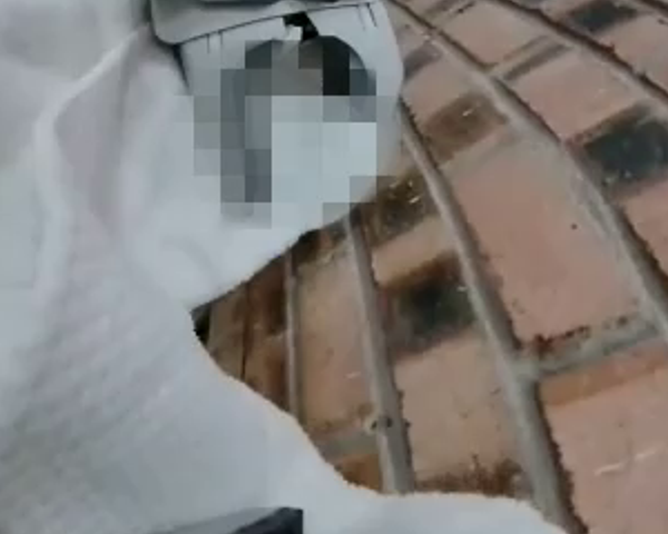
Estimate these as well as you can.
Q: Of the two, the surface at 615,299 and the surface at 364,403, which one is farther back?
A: the surface at 364,403
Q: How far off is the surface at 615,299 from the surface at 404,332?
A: 0.093 metres
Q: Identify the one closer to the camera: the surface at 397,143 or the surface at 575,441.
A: the surface at 575,441
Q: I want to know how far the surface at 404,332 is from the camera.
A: 0.158 metres
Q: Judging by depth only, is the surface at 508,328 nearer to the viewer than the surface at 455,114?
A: yes
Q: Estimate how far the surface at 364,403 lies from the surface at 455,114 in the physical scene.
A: 0.190 metres
